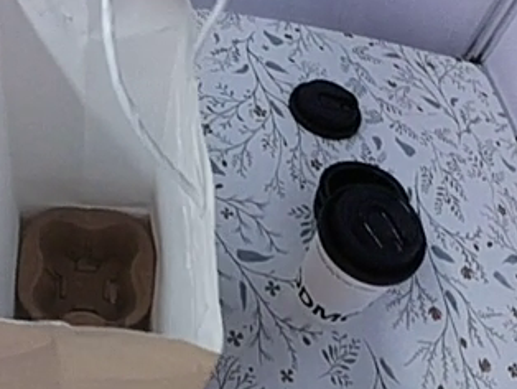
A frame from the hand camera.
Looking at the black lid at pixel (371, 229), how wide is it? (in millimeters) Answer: Roughly 84 mm
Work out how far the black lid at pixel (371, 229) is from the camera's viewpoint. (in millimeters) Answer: Roughly 403 mm
